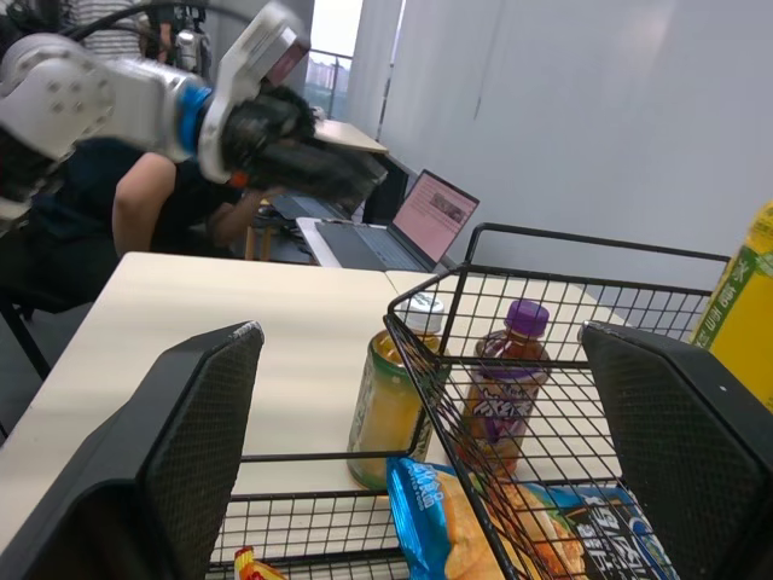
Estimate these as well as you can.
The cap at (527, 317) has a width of 1.1 in.
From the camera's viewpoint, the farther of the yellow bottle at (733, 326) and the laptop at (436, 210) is the laptop.
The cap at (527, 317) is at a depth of 13.4 in.
